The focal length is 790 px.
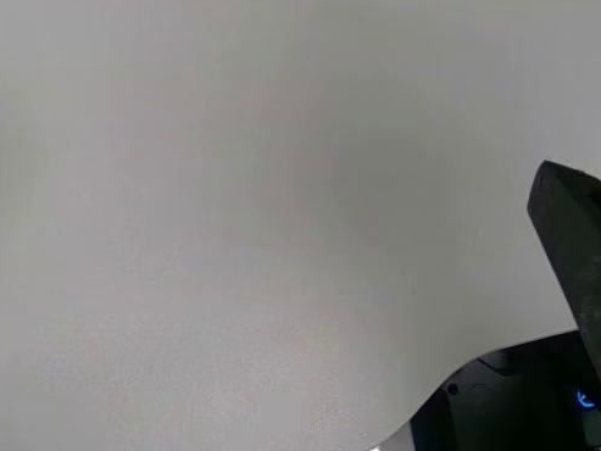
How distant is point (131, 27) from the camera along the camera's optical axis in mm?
257

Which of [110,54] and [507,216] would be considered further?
[507,216]

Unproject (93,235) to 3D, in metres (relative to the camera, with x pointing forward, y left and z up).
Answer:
(0.251, 0.068, -0.003)

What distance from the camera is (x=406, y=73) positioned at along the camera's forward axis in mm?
294

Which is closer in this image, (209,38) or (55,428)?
(55,428)

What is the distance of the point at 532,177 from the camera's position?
0.312 meters

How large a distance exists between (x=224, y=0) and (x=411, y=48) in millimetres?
72

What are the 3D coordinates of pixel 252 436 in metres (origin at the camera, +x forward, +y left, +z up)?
(0.270, 0.017, -0.072)

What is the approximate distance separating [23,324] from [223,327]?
0.067 metres

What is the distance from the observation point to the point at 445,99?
30.0 cm

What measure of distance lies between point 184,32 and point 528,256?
15.3 centimetres

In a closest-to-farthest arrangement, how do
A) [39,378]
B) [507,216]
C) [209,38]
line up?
[39,378], [209,38], [507,216]

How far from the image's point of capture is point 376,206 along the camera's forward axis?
289 millimetres

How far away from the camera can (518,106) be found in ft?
1.020

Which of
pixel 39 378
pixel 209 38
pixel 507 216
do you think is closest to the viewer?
pixel 39 378

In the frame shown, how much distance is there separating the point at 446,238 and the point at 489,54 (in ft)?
0.234

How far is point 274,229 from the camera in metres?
0.275

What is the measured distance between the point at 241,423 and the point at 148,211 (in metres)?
0.079

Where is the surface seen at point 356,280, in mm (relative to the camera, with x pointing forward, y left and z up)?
(285, -19, -19)

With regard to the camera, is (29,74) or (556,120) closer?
(29,74)

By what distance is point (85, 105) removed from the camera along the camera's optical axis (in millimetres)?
251

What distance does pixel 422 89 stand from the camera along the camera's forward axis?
0.296m

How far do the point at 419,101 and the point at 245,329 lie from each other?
0.344 ft
